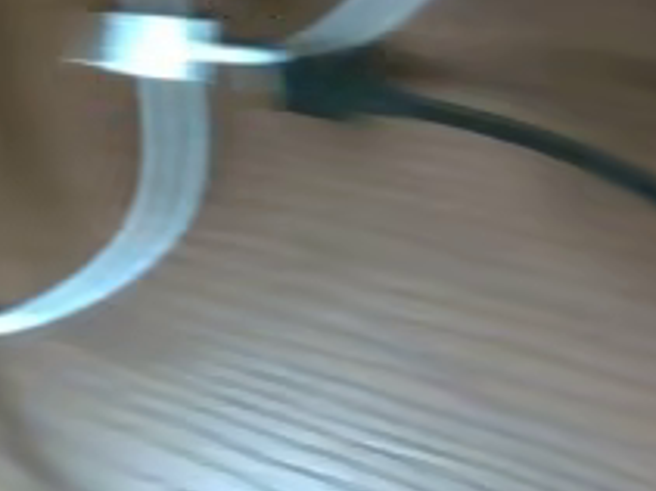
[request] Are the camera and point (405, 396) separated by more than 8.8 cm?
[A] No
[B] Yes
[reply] [B] Yes
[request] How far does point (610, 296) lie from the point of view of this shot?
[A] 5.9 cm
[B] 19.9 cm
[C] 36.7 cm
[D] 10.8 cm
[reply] [B] 19.9 cm
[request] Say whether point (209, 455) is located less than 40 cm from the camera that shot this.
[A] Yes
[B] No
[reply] [A] Yes
